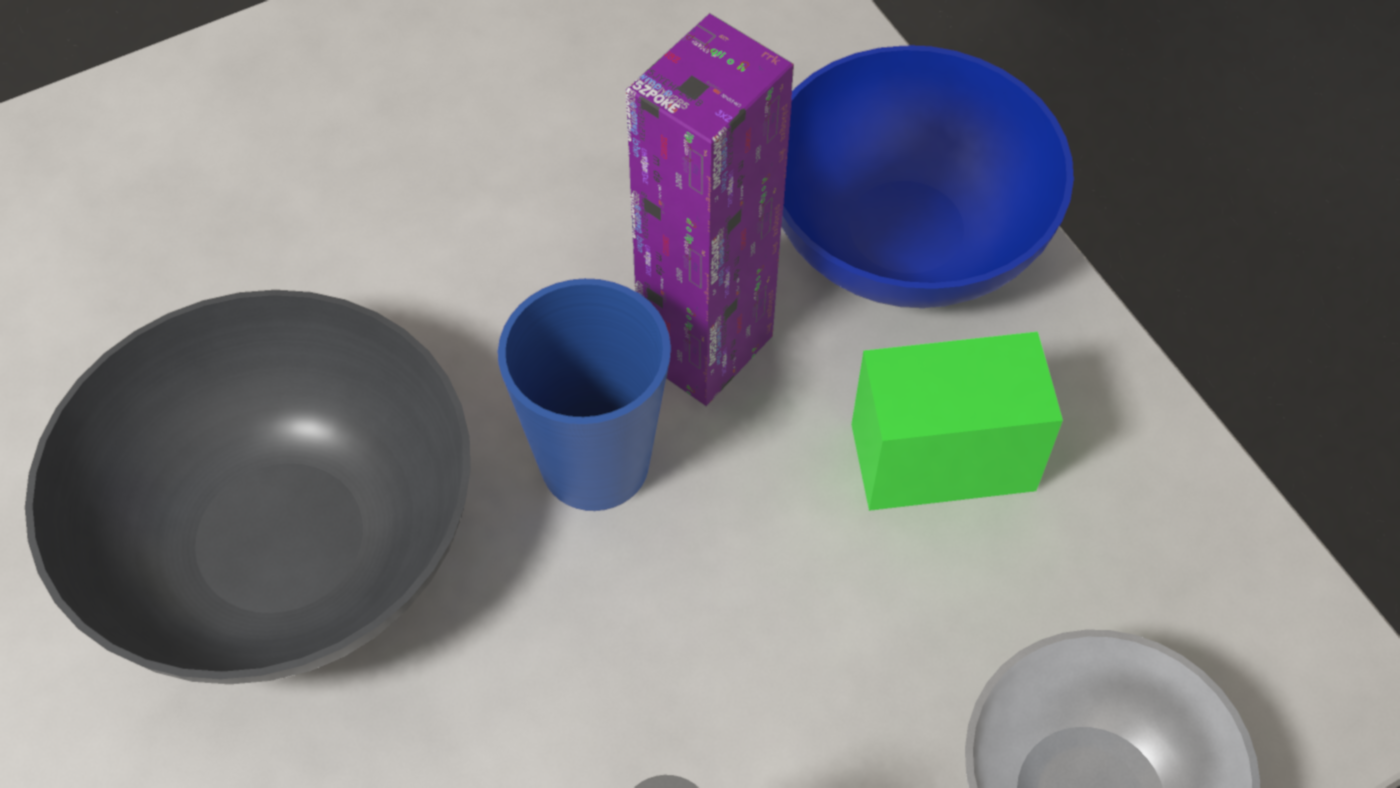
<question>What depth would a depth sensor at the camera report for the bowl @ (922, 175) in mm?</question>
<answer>832 millimetres</answer>
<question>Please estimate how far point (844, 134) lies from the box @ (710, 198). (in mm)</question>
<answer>206 millimetres</answer>
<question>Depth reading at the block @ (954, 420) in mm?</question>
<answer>695 millimetres</answer>
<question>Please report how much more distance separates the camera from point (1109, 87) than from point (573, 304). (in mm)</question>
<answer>1264 millimetres</answer>
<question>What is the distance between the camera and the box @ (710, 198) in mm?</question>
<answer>639 millimetres</answer>
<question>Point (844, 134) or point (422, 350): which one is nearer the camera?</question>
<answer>Point (422, 350)</answer>
